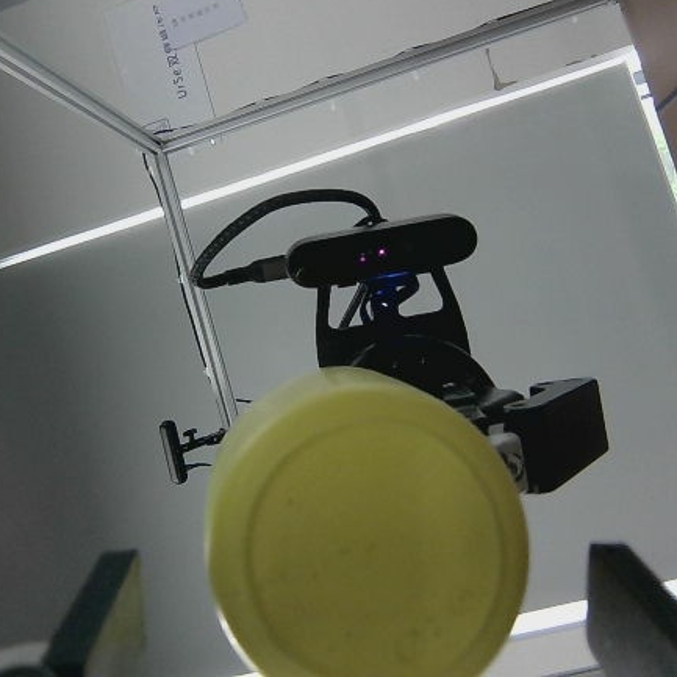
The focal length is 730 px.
How much should the hand move in the plane normal to the approach direction to point right at the bright yellow IKEA cup?
Answer: right 0.1 cm / up 0.6 cm
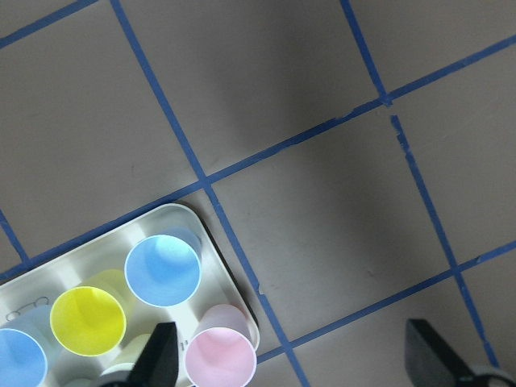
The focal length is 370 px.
How much should the hand move in the plane normal to the approach direction to point right at the pink cup seen at (x=221, y=355)?
A. right 6.1 cm / up 16.4 cm
B. left 6.1 cm / down 16.4 cm
C. right 6.1 cm / down 16.4 cm
D. left 6.1 cm / up 16.4 cm
Answer: B
